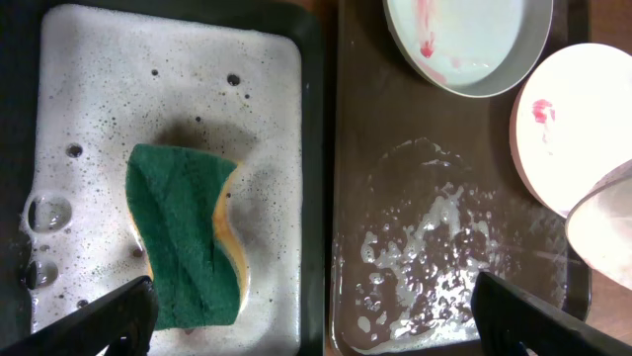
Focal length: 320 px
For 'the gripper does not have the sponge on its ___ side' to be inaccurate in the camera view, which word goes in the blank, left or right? left
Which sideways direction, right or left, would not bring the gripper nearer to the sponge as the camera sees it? right
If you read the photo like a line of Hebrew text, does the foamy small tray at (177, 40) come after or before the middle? after
